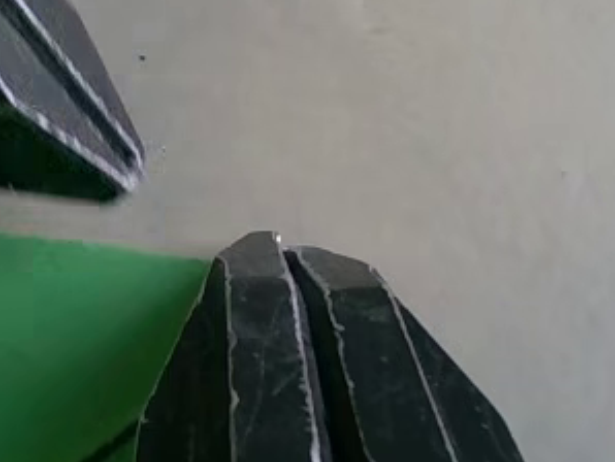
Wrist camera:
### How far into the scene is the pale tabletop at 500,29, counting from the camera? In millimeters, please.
The pale tabletop at 500,29 sits about 136 mm away.

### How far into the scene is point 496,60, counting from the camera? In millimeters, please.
Point 496,60 sits about 132 mm away.

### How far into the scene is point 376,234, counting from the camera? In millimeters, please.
Point 376,234 sits about 113 mm away.

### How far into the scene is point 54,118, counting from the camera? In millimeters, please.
Point 54,118 sits about 82 mm away.

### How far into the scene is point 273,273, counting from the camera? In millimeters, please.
Point 273,273 sits about 84 mm away.

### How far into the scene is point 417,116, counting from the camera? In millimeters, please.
Point 417,116 sits about 124 mm away.

